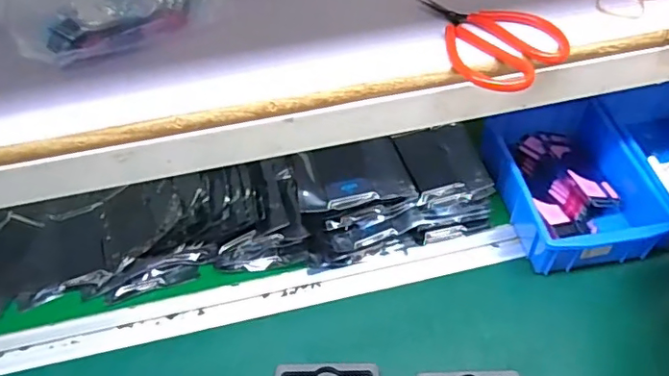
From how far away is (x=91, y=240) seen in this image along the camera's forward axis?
0.593 m

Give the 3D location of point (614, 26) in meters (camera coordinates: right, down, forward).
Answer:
(0.222, -0.128, 0.439)

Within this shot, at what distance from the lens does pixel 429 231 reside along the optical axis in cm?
58.3

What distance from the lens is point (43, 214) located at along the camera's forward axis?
625mm

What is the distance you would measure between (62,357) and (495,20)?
0.487 m

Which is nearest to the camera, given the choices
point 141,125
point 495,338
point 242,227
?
point 141,125

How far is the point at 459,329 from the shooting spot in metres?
0.526

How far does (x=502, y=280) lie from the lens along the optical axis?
0.562 meters

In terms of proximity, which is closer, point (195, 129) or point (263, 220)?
point (195, 129)

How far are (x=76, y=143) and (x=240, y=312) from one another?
0.785ft

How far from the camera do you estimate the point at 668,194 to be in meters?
0.545

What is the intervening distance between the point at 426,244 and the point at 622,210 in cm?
21.5

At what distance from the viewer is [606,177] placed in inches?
24.11

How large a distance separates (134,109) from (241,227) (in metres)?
0.161

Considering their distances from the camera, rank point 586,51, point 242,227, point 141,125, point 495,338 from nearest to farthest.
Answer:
point 141,125, point 586,51, point 495,338, point 242,227

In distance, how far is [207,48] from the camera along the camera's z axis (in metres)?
0.472

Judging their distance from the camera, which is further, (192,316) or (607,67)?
(192,316)

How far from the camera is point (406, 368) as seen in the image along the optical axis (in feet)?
1.642

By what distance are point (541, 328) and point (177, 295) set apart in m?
0.354

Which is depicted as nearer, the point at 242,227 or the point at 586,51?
the point at 586,51

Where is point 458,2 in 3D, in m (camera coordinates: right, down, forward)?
(0.104, -0.155, 0.470)

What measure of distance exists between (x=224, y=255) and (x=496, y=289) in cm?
27.7

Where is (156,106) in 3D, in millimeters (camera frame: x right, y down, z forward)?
(-150, -68, 477)
